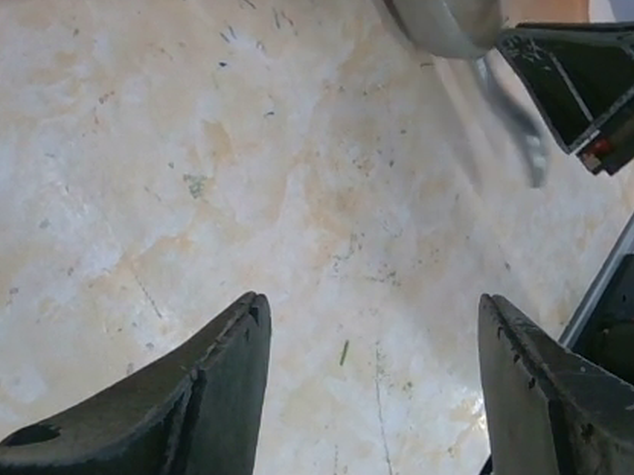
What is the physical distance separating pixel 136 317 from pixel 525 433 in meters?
0.222

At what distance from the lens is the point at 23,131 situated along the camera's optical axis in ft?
0.882

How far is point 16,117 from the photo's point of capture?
268 mm

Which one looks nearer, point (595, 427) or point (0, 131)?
point (595, 427)

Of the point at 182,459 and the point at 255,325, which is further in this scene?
the point at 255,325

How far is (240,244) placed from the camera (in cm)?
32.7

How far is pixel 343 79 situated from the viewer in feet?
1.228

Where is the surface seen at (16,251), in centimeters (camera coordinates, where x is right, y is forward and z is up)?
(-11.6, 26.5, -0.6)

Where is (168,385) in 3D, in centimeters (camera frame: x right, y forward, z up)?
(-2.1, 9.5, -2.1)

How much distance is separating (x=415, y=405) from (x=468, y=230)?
0.122m

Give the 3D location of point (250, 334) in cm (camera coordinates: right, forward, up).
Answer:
(-1.2, 12.6, -1.8)

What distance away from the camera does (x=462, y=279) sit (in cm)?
43.0

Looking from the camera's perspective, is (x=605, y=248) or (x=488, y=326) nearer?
(x=488, y=326)

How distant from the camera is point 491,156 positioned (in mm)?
456

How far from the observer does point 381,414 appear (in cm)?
38.0

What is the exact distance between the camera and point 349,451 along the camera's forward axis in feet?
1.192

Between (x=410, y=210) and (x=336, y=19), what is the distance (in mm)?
121

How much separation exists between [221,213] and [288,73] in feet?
0.283

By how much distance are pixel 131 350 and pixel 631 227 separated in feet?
1.550

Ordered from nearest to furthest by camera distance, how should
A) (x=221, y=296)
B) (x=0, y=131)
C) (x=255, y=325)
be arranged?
(x=255, y=325)
(x=0, y=131)
(x=221, y=296)

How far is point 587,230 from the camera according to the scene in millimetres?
534

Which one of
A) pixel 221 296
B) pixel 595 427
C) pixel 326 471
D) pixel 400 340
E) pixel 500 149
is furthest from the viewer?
pixel 500 149

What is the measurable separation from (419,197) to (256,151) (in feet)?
0.396
